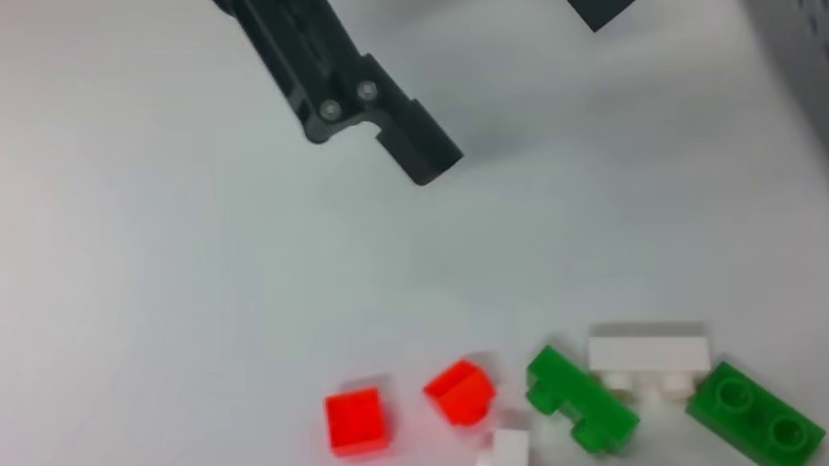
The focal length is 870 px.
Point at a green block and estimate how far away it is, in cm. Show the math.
Position in the image: (729, 404)
Edges: (737, 448), (773, 395)
Size in the image = √((773 − 737)² + (448 − 395)²) = 64 px
Actual size ≈ 1.7 cm
Depth = focal length × actual size ÷ size in the image = 870 × 1.7 ÷ 64 = 23.1 cm
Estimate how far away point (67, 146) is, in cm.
31.0
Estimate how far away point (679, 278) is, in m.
0.258
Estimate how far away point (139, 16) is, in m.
0.334
